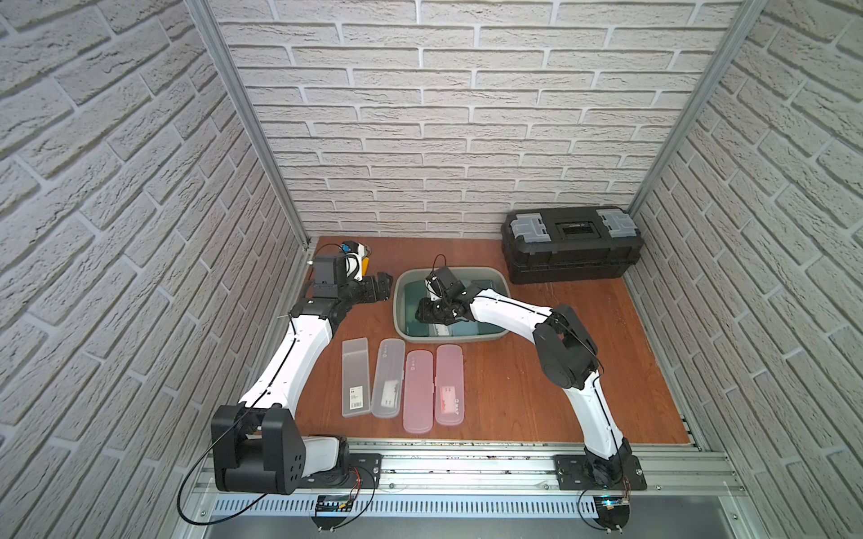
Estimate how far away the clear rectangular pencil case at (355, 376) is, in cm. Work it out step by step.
True span ≈ 20.9 cm
Edge pixels: (355, 338), (355, 415)
Apparent span = 415 - 338 = 77 px
Focal length ≈ 330 px
Depth = focal length · true span / apparent span = 330 · 20.9 / 77 = 89.6 cm
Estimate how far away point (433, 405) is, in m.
0.847
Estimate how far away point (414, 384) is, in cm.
88.3
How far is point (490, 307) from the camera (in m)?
0.684
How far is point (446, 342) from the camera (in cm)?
95.9
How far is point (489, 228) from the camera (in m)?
1.227
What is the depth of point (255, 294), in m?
0.958
